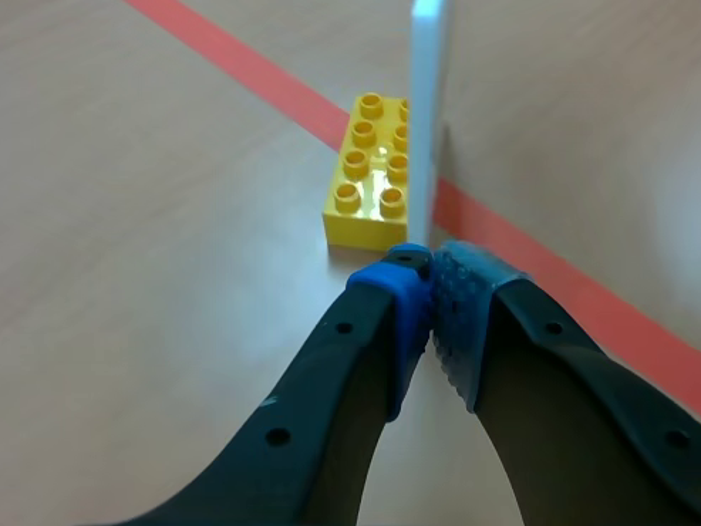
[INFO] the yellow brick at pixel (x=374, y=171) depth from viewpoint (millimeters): 205
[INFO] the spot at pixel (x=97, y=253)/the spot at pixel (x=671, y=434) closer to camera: spot at pixel (x=671, y=434)
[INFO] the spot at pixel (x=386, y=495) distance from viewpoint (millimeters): 163
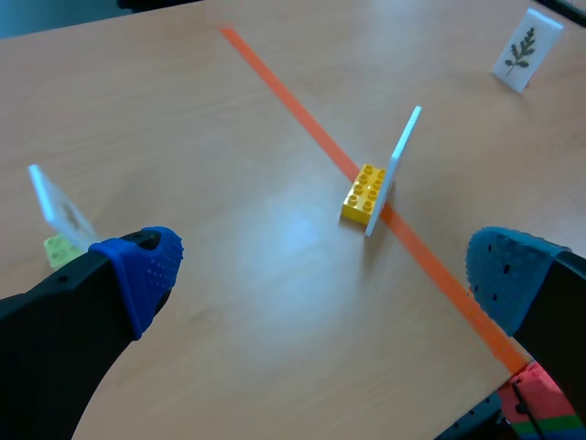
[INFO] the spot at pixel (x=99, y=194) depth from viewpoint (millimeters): 364
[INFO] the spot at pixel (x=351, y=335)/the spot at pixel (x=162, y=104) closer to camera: spot at pixel (x=351, y=335)
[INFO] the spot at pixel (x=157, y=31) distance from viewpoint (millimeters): 524
